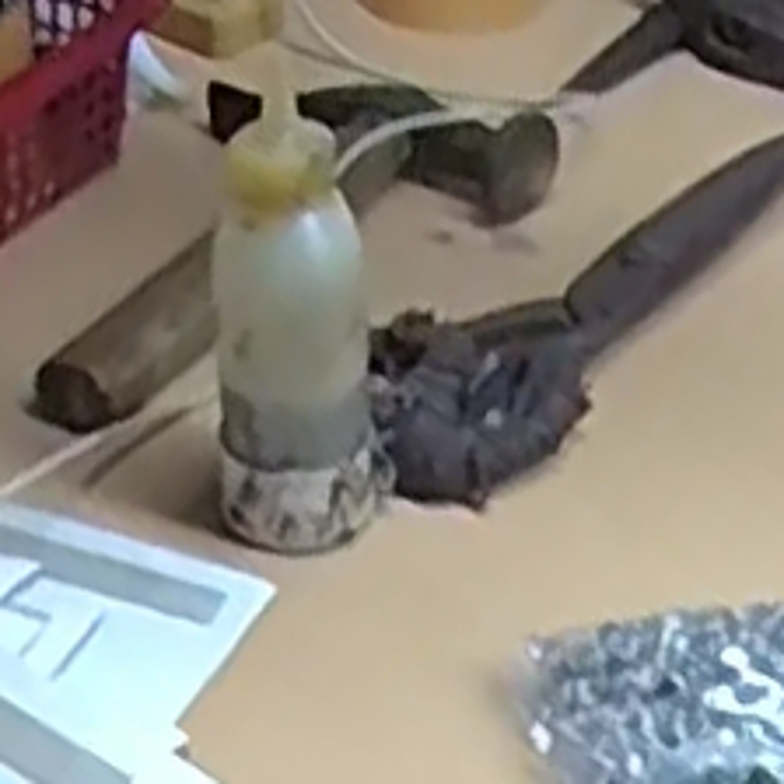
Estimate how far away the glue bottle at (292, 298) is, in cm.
55.0
